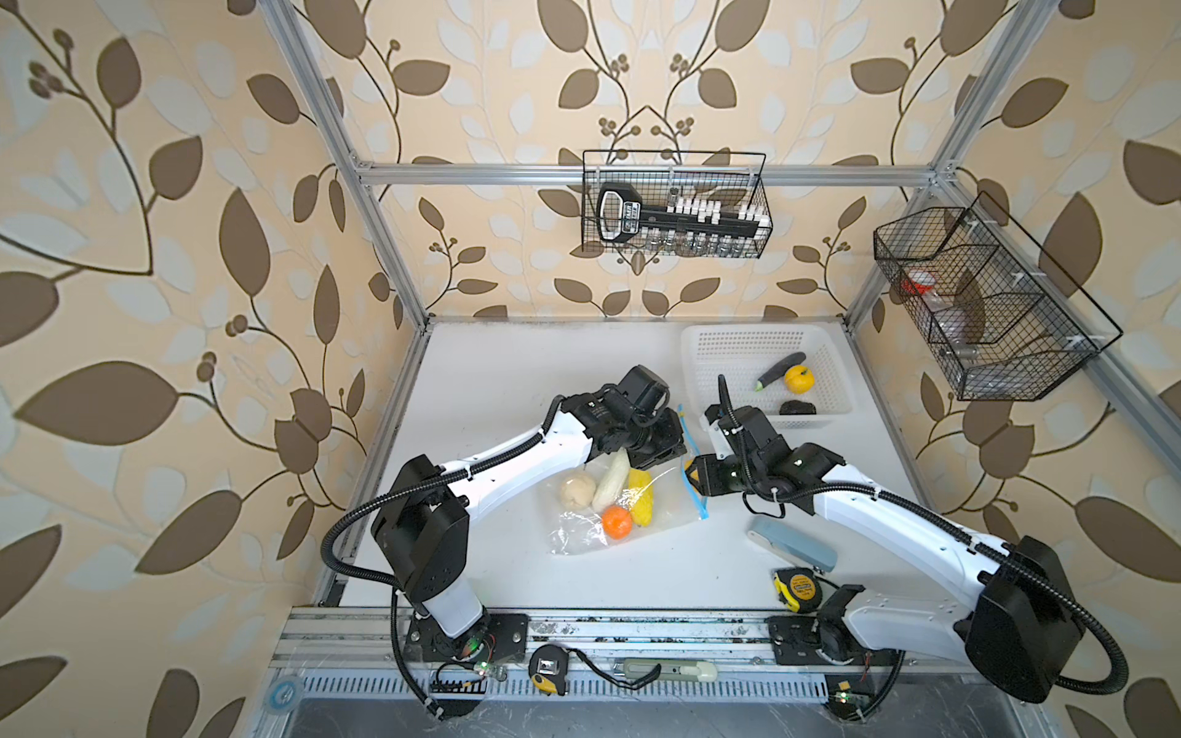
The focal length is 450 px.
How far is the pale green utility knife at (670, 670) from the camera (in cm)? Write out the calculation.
Edge pixels: (621, 670), (718, 670)
True size ≈ 15.4 cm
Size in the image = 718 - 621 = 97 px
Depth = focal length * true size / size in the image = 450 * 15.4 / 97 = 71.4 cm
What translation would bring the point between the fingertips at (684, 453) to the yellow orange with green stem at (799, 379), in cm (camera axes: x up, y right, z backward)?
12.3, 30.0, -22.9
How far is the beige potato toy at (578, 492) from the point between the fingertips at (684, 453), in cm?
22.4
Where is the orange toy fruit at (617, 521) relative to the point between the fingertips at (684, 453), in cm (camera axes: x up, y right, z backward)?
-13.2, -11.6, -3.9
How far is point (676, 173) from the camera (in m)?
0.913
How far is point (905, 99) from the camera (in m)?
0.840
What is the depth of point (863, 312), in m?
1.213
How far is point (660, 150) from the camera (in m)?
0.910
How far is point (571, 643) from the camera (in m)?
0.770
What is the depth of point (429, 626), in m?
0.761
